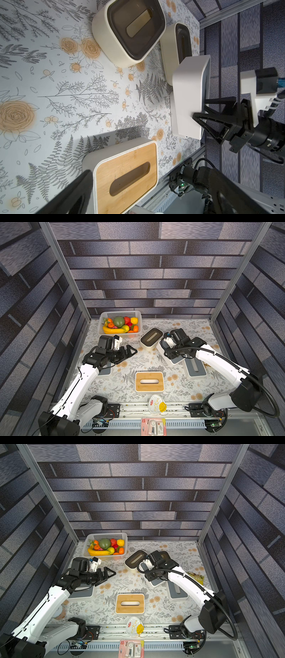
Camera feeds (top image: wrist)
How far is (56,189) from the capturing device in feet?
0.744

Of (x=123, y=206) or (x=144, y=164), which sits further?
(x=144, y=164)

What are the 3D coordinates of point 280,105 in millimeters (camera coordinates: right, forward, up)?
(635, 516, 7)

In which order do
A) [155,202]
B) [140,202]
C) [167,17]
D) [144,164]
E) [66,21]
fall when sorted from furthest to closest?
[167,17] > [155,202] > [140,202] > [144,164] > [66,21]

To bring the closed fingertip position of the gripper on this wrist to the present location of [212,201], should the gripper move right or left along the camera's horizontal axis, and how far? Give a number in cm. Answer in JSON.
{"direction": "right", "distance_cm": 4.3}

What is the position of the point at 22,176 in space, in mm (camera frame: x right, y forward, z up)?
(-185, 198, -101)

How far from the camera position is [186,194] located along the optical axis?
1.923 feet

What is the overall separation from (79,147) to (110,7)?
0.845 feet

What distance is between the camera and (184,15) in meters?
0.564

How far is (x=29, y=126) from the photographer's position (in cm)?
20.2

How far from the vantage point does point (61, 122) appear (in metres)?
0.233

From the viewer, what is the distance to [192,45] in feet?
2.062

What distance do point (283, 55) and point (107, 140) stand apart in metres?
0.810

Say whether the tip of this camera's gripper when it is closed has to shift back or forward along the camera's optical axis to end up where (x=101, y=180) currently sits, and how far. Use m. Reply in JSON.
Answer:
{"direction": "forward", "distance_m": 0.127}

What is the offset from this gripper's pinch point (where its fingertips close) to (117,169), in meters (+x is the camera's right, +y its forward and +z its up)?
(-0.056, 0.152, -0.069)

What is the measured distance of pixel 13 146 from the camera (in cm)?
19.1

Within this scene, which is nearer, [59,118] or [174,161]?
[59,118]

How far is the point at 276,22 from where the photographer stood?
0.522 m

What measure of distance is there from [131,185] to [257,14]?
35.49 inches

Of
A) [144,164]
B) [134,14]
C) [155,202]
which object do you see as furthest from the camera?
[155,202]

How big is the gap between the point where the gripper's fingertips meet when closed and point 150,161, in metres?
0.237

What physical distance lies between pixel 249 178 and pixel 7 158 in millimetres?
920

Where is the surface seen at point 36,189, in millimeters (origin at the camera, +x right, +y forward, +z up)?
(-174, 209, -127)

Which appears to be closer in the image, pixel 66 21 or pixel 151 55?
pixel 66 21

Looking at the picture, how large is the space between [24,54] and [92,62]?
0.105 meters

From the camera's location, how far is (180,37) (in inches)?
15.75

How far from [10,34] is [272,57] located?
0.887 m
